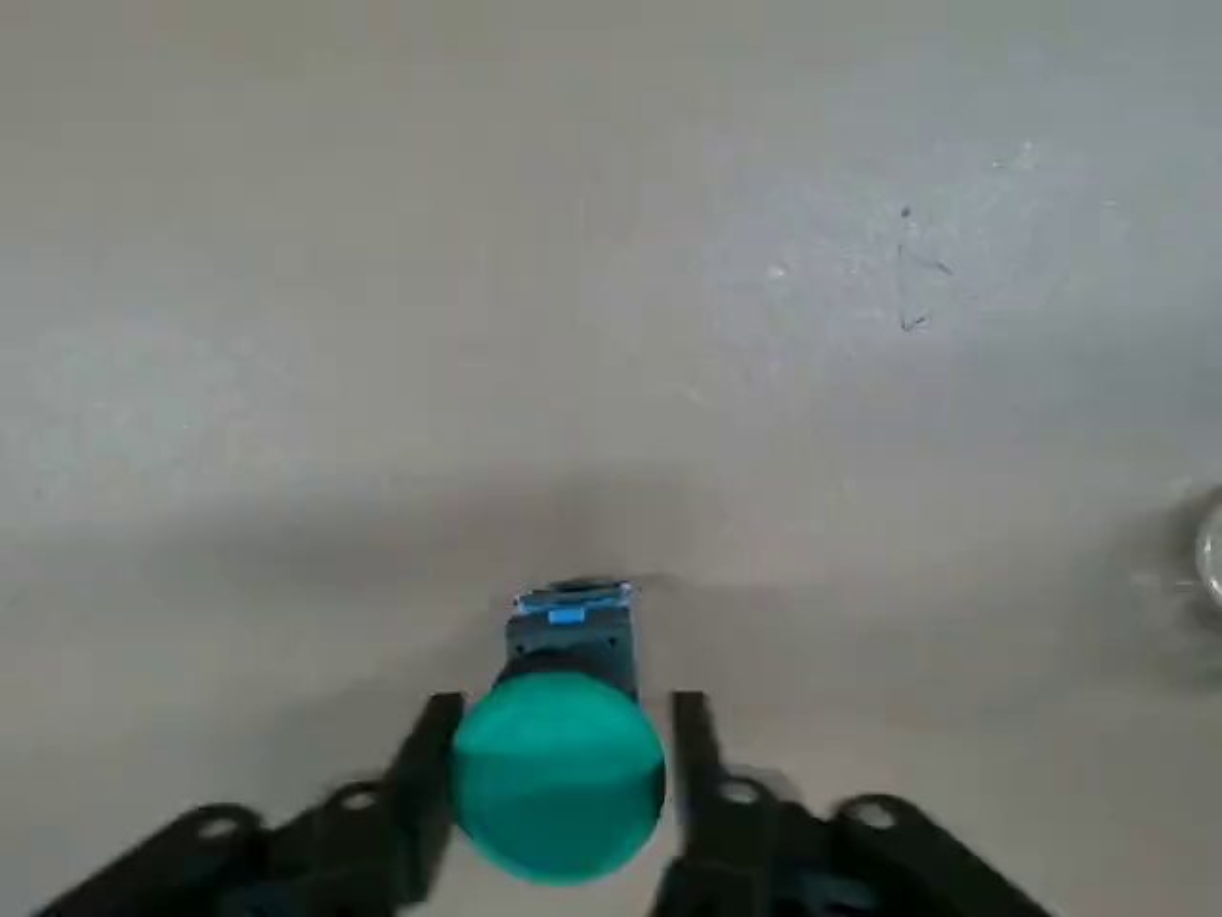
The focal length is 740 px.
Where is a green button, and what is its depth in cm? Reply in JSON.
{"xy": [558, 755], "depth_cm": 12.6}
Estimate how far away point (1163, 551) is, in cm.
19.6
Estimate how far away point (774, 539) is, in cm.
19.8
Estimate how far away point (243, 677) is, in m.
0.20
